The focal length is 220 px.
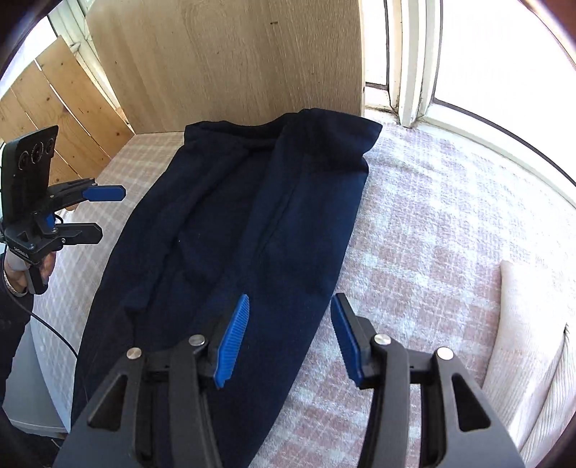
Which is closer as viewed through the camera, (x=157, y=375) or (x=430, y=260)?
(x=157, y=375)

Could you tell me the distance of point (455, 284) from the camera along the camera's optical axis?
161 millimetres

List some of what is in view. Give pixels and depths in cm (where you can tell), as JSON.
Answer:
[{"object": "cream ribbed pillow", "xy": [529, 360]}, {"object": "bed", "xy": [432, 223], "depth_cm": 19.3}]

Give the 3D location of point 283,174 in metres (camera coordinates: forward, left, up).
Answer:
(0.232, 0.006, 0.070)

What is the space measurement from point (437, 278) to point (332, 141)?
0.583 feet

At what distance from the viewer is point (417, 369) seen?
6.1cm

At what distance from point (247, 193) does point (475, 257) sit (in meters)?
0.262

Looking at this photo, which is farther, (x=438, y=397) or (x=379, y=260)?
(x=379, y=260)

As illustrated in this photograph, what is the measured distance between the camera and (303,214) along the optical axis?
0.211m

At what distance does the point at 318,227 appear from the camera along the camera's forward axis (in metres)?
0.203

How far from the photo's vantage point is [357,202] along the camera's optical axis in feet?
0.701

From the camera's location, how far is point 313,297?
7.14 inches

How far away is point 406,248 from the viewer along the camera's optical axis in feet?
0.620

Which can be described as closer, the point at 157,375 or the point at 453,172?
the point at 157,375

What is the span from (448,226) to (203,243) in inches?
10.43

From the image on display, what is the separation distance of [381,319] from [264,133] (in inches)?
10.21

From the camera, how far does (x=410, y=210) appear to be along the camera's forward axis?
0.673 feet

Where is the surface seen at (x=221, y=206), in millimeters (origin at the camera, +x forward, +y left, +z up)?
(251, 79, 39)
